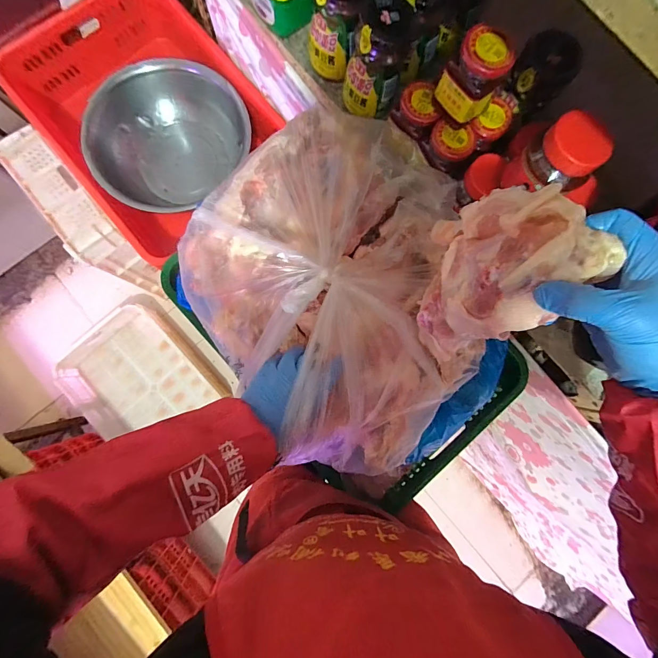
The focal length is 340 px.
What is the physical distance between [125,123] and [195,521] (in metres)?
0.984

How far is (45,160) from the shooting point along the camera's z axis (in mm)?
895

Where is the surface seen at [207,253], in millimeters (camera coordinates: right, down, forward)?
(-176, -110, 490)

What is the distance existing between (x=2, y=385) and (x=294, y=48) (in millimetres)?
1657

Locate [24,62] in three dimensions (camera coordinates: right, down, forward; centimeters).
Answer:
(-71.5, -62.5, 78.9)

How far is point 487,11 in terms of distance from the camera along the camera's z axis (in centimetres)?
67.0

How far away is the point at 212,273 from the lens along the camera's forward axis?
0.492 m

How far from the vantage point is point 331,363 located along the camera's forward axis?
0.408m

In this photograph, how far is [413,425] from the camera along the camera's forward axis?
1.434 feet

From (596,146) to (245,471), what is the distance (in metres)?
0.531

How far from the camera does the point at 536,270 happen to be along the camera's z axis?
24.9 centimetres

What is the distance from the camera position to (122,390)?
1.338 m

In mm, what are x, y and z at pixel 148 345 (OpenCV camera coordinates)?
(-728, 68, 1356)

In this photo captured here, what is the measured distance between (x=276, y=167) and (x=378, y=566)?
501 mm

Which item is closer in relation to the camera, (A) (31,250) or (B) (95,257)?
(B) (95,257)

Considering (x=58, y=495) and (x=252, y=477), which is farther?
(x=252, y=477)

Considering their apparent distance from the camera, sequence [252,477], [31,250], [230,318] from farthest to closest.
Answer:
1. [31,250]
2. [230,318]
3. [252,477]

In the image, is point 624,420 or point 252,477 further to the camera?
point 252,477

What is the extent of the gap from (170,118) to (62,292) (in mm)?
941

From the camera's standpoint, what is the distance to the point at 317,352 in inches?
16.22

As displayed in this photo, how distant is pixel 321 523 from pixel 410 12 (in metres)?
0.683

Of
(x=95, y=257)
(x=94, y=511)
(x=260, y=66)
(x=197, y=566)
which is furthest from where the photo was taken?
(x=197, y=566)

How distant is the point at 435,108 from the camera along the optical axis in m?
0.513
